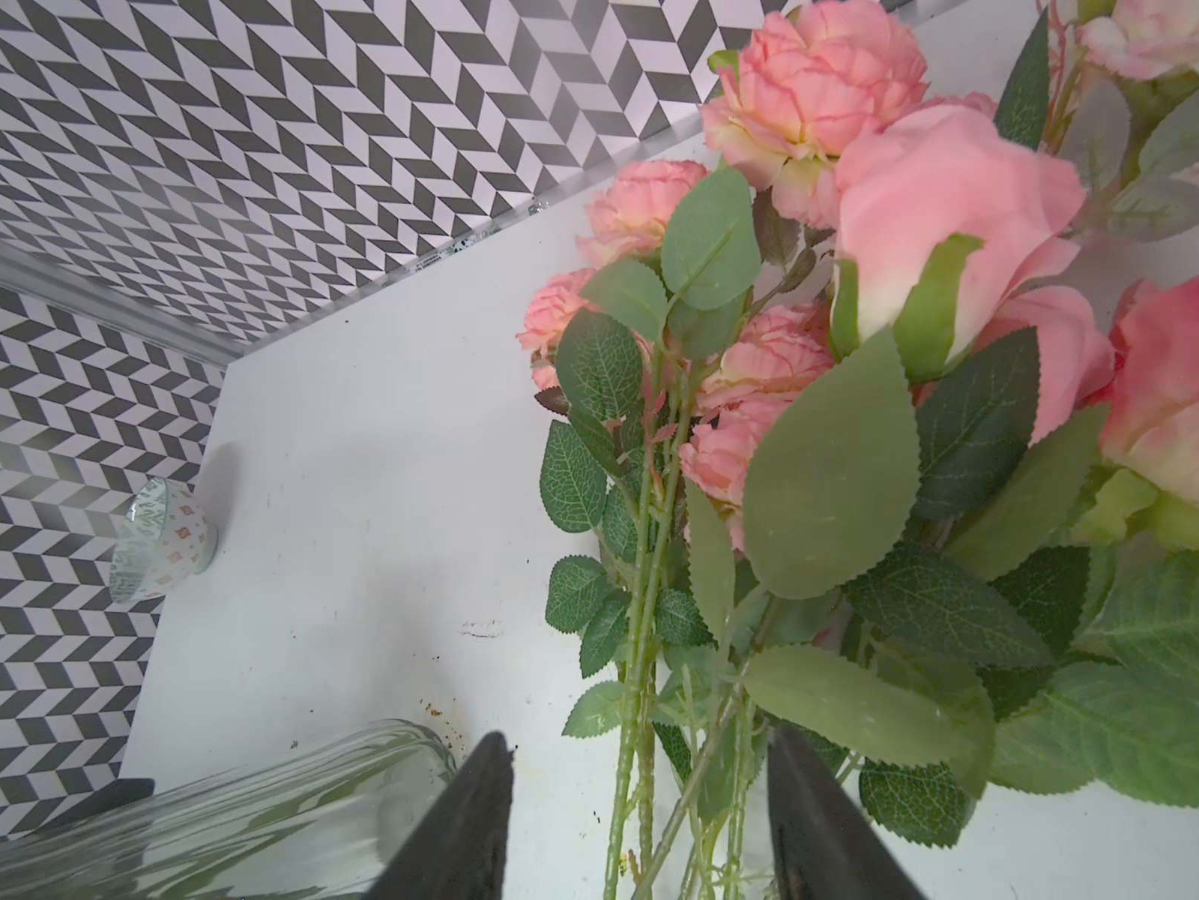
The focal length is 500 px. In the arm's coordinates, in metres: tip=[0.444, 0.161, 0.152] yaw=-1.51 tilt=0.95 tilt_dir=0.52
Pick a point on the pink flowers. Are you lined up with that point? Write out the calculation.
Pink flowers: at (943, 203)
Where the gripper would land if it went straight down: (750, 713)
Offset right in the picture ≈ 0.075 m
Offset up in the picture ≈ 0.114 m
Picture right, in the arm's axes = (cos(yaw), sin(yaw)) = (cos(-1.51), sin(-1.51)) = (0.061, -0.998)
Picture up, in the arm's axes = (-sin(yaw), cos(yaw)) = (0.998, 0.061)
Move = offset right * picture right + offset up * picture up = 0.075 * (0.061, -0.998) + 0.114 * (0.998, 0.061) = (0.118, -0.068) m
Goal = tip + move = (0.444, 0.161) + (0.118, -0.068) = (0.562, 0.093) m
Length of the move = sqrt(0.118^2 + (-0.068)^2) = 0.136 m
Lined up (within 0.02 m)? 0.136 >= 0.02, so no
